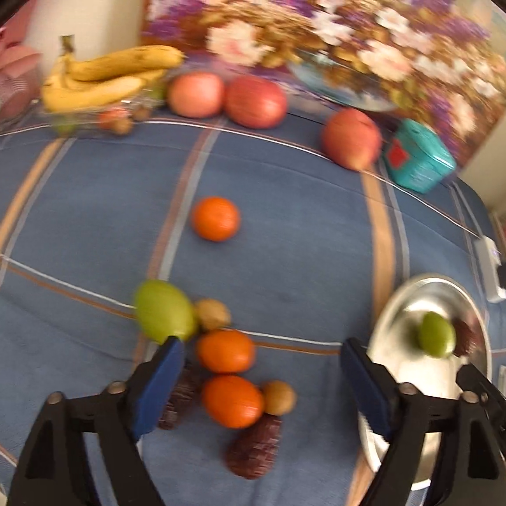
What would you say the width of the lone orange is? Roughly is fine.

4 cm.

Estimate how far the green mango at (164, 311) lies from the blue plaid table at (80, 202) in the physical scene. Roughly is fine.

16 cm.

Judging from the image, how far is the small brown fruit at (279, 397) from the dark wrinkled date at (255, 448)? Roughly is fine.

4 cm.

